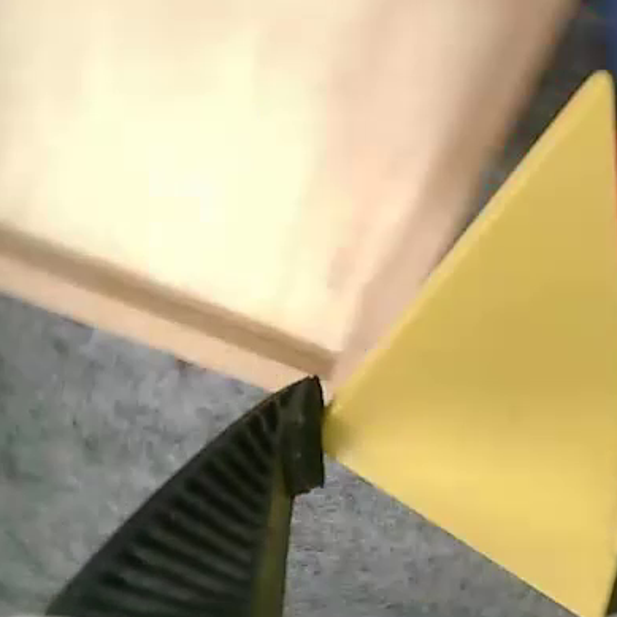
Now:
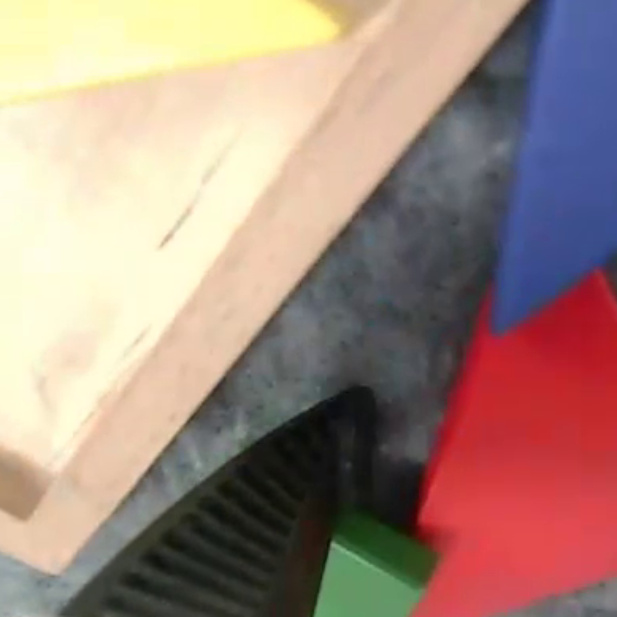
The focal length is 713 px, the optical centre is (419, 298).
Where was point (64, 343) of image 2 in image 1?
[337, 249]
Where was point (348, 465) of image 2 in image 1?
hidden
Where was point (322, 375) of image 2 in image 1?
hidden
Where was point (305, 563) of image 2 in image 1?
on the gripper
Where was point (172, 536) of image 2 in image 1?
on the gripper
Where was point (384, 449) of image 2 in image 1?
hidden
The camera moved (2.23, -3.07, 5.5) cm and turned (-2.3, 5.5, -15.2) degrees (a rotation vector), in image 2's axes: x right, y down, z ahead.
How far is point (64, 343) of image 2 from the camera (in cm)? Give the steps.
In image 1: (337, 249)
Lens distortion: small
Without the rotation = (337, 249) rotated by (2.3, -5.5, 15.2) degrees = (287, 190)
Parallax in x = 287 - 64 = 223 px
Pixels from centre = 287 - 419 = -132 px
Depth = (focal length * move right - pixels from centre * move ahead) / parallax = (713 * 2.23 - (-132) * 5.5) / 223 = (1589.99 - (-726)) / 223 = 2315.99 / 223 = 10.4 cm
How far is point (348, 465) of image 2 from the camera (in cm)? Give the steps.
In image 1: hidden, so can't triangulate
Depth by eye ≈ 11.0 cm
